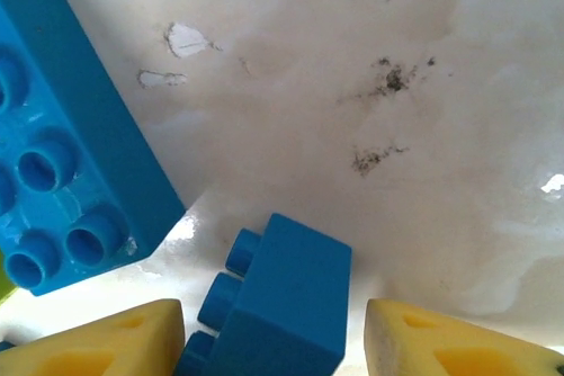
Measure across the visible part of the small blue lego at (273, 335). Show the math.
Actual size ≈ 2.7 cm
Edges: (202, 304), (337, 363)
Size in the image = √((337 − 202)² + (363 − 304)²) = 147 px
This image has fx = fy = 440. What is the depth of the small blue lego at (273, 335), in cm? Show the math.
Distance = focal length × actual size / size in the image = 440 × 2.7 / 147 = 8.1 cm
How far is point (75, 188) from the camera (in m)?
0.083
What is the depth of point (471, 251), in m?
0.091
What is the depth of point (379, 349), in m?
0.083
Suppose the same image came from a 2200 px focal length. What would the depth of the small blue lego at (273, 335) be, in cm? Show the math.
Distance = focal length × actual size / size in the image = 2200 × 2.7 / 147 = 40.4 cm
